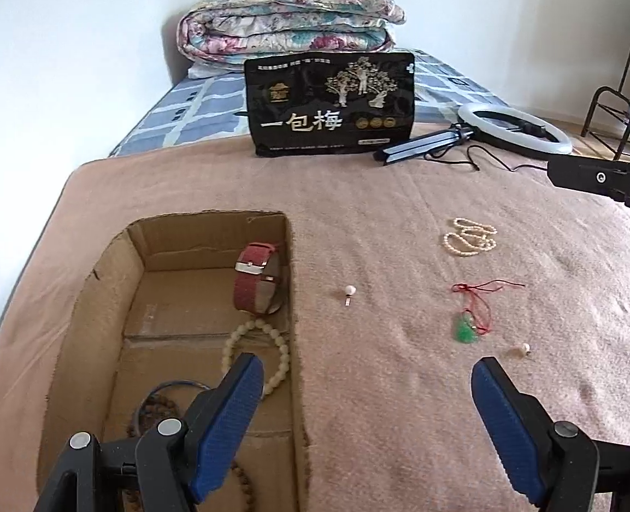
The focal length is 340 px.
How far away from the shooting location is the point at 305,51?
979 mm

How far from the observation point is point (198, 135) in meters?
0.596

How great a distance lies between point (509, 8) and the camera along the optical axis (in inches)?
46.19

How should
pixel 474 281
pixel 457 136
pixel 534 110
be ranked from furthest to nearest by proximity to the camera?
1. pixel 534 110
2. pixel 457 136
3. pixel 474 281

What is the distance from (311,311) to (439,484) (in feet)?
0.565

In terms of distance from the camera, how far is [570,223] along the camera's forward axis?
36.1 centimetres

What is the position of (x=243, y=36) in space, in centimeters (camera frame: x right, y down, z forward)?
(-25.5, -70.3, 90.5)

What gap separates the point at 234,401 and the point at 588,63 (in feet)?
7.899

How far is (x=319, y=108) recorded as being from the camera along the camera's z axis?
441 mm

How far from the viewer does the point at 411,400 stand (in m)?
0.221

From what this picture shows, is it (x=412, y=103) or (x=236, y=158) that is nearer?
(x=412, y=103)

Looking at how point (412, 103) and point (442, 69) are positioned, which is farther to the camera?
point (442, 69)

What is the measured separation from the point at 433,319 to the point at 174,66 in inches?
45.86

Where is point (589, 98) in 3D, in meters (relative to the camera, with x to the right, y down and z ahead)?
(1.723, -1.080, 1.469)

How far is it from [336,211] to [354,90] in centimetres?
18.6

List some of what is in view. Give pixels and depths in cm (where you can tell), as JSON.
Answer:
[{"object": "red watch", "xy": [253, 282], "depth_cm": 23.8}, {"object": "metal rack", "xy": [625, 141], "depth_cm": 114.4}, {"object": "cardboard box", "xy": [89, 303], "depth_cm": 23.3}, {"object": "pearl necklace", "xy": [469, 238]}, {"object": "pale bead bracelet", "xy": [253, 337]}]

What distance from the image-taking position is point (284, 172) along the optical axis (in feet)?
1.482

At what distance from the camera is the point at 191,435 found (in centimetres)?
7.2
